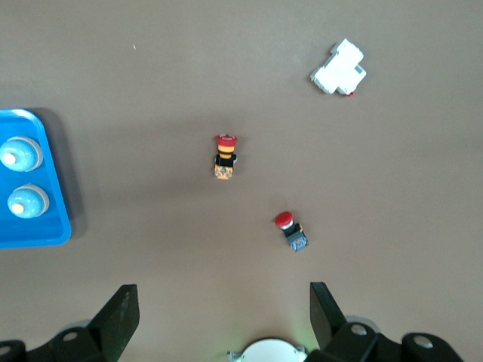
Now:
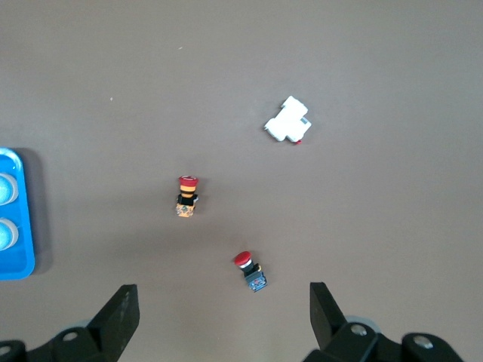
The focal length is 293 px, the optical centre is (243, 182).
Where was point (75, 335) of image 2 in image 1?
on the gripper
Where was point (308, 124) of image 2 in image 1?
[363, 73]
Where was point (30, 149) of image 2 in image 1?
[49, 109]
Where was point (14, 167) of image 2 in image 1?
[35, 130]
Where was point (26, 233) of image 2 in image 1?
[58, 198]
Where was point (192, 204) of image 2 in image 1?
[231, 165]
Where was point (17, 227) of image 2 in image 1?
[47, 193]
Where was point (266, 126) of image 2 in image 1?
[314, 76]
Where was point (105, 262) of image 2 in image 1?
[141, 226]
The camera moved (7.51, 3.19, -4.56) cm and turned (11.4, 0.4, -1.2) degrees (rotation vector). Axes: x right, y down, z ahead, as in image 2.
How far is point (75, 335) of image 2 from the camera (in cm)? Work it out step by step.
In image 1: it moves with the camera, so can't triangulate
Depth by eye ≈ 10.4 cm
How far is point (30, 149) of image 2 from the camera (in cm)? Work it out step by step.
In image 1: (49, 109)
Lens distortion: small
With the camera's turn undone = (49, 109) rotated by (-11.4, -0.4, 1.2) degrees = (53, 165)
Disparity in x = 53 - 30 = 23 px
Pixels from centre = 53 - 243 = -190 px
Depth = (focal length * move right - pixels from centre * move ahead) / disparity = (293 * 7.51 - (-190) * (-4.56)) / 23 = (2200.43 - 866.4) / 23 = 1334.03 / 23 = 58.0 cm
